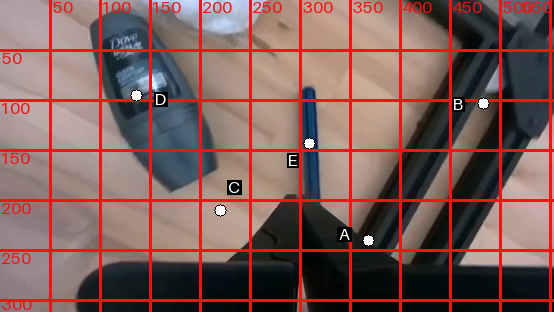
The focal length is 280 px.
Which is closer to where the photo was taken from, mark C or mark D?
Mark D.

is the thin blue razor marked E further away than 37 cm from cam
No.

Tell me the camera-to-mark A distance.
20.4 cm.

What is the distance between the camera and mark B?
21.4 cm.

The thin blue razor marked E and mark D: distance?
11.2 cm.

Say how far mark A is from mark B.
13.7 cm.

